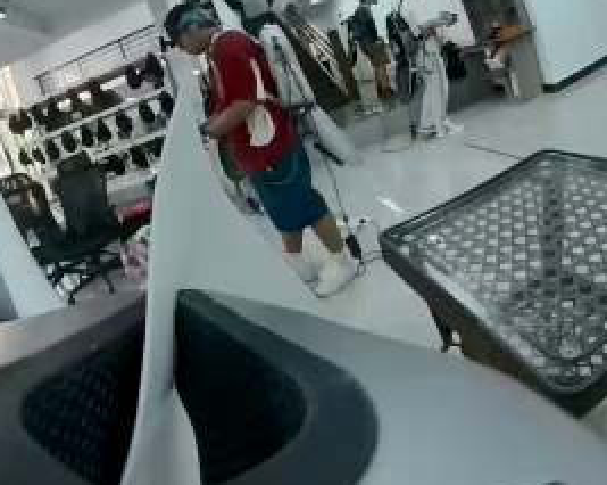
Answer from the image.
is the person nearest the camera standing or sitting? they're standing.
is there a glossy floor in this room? yes, the floor is pale and shiny.
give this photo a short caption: a tilted view of a busy indoor workspace
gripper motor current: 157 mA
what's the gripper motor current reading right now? 157 mA
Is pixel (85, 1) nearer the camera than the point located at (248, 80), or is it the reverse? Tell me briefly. Should be the point located at (248, 80).
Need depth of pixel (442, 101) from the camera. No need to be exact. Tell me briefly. Looks like 363 centimeters.
